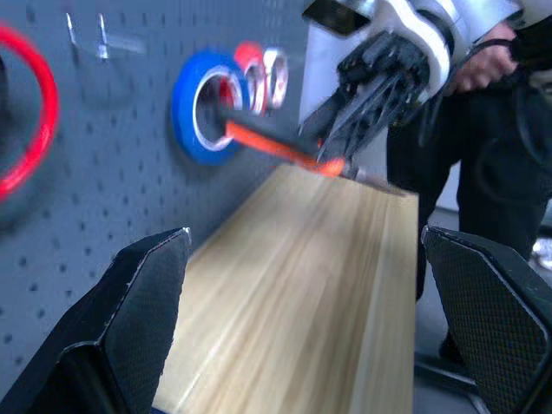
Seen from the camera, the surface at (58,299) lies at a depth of 26cm.
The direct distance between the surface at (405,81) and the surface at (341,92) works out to 4cm.
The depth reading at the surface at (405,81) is 21cm.
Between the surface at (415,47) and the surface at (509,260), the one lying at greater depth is the surface at (415,47).
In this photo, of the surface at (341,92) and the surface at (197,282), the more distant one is the surface at (197,282).
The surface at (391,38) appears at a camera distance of 20cm.
